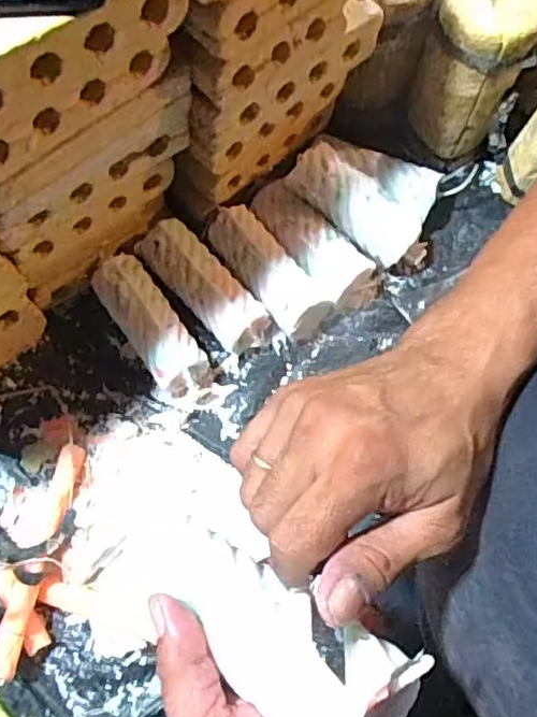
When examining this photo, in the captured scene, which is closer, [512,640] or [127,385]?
[512,640]

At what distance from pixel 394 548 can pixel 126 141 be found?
1.194 ft

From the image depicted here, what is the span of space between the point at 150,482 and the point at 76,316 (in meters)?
0.191

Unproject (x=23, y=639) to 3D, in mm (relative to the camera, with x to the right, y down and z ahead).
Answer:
(-197, 225, 474)

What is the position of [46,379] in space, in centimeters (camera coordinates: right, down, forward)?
(-21.3, 2.1, 58.1)

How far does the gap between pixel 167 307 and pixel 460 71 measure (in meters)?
0.346

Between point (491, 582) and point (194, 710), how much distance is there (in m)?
0.130

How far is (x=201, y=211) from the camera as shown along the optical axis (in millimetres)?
621

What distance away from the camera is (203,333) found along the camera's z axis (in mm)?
602

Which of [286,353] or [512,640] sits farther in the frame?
[286,353]

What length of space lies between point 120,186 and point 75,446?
0.230 meters

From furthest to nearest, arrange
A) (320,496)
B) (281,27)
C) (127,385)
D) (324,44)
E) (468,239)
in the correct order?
(468,239), (127,385), (324,44), (281,27), (320,496)

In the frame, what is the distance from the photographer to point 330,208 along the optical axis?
597 millimetres

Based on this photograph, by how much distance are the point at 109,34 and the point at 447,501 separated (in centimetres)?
31.5

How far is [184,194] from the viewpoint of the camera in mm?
612

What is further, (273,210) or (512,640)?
(273,210)

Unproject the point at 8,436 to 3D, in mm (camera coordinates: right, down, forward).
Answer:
(-242, 73, 559)

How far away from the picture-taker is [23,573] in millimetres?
483

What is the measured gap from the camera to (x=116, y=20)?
1.171 ft

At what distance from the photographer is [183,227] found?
61.1 cm

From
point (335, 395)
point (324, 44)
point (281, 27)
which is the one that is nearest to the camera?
point (335, 395)

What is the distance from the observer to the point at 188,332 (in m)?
0.574

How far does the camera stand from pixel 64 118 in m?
0.402
